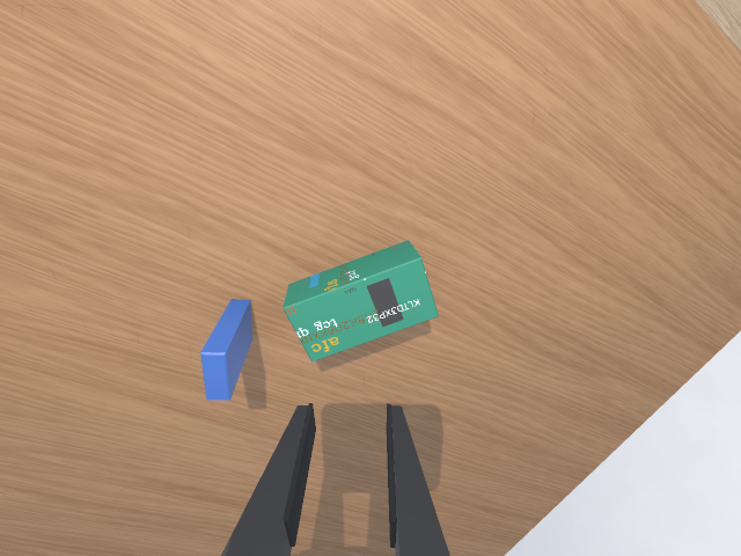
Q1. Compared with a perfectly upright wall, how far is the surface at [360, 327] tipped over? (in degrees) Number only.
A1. 90

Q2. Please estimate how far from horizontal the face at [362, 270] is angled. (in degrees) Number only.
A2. 90

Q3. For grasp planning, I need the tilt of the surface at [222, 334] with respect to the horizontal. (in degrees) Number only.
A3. 90

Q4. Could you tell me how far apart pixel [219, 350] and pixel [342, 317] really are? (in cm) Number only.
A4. 6.5

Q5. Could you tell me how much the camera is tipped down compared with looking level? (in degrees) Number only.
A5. 65

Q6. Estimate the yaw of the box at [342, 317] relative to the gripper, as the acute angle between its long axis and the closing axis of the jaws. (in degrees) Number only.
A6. 19

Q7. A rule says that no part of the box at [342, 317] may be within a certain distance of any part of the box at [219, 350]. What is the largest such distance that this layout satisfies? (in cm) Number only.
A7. 2.7

